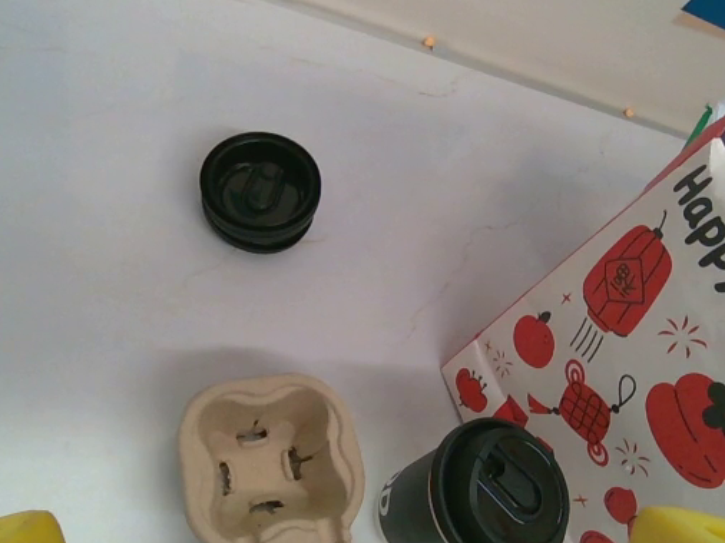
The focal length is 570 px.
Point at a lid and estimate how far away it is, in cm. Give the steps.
Location: (260, 179)
Endpoints: (260, 133), (260, 252)
Span in pixels = 252 - 133 = 119 px
Actual span ≈ 9.2 cm
Depth = focal length × actual span / span in pixels = 570 × 9.2 / 119 = 44.1 cm
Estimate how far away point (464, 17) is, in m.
0.66
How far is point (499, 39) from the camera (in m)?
0.69
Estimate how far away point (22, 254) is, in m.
0.38
